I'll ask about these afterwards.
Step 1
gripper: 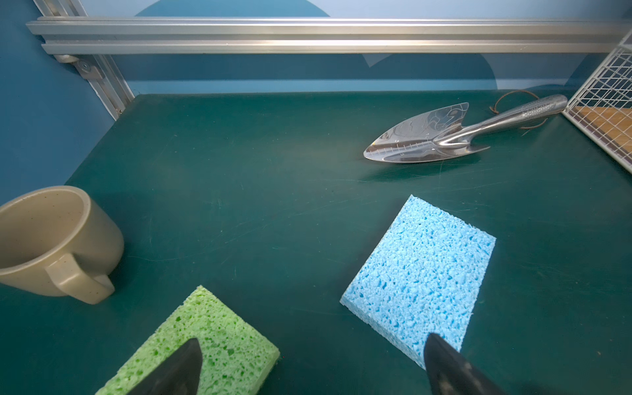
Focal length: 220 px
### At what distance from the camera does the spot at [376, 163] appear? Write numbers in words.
twenty-six centimetres

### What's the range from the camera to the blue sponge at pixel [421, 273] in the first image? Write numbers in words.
sixteen centimetres

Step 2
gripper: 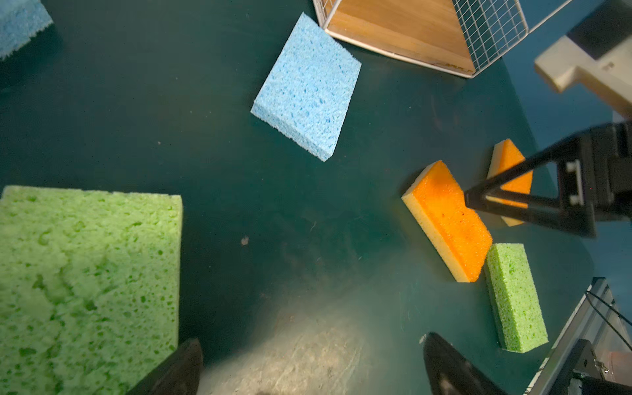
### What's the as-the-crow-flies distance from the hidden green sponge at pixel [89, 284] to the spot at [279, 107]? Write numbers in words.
fifteen centimetres

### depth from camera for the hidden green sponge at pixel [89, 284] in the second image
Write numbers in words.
ten centimetres

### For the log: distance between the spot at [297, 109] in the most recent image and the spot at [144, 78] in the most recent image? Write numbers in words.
eleven centimetres

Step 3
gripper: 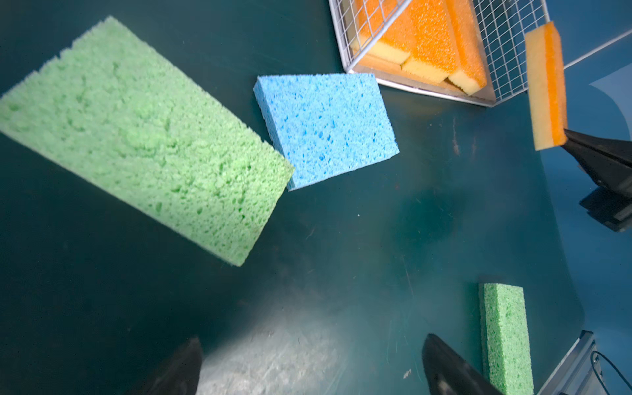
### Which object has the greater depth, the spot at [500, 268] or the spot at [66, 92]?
the spot at [500, 268]

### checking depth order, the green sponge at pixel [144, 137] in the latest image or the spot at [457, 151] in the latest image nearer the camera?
the green sponge at pixel [144, 137] in the latest image

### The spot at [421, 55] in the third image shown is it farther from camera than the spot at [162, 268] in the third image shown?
yes

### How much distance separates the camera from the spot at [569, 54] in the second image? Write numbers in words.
fifteen centimetres

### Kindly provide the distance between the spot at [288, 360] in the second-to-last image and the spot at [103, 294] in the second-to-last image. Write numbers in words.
eleven centimetres

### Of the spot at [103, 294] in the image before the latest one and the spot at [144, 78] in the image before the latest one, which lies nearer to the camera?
the spot at [103, 294] in the image before the latest one

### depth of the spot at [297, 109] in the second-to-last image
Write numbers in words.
eighteen centimetres

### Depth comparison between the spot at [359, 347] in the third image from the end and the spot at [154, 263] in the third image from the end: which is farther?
the spot at [154, 263] in the third image from the end

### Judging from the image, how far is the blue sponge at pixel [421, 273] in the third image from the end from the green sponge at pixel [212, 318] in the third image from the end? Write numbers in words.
fifteen centimetres

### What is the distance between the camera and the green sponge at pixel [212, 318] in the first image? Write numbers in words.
fourteen centimetres

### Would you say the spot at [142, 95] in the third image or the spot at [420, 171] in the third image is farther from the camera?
the spot at [420, 171] in the third image

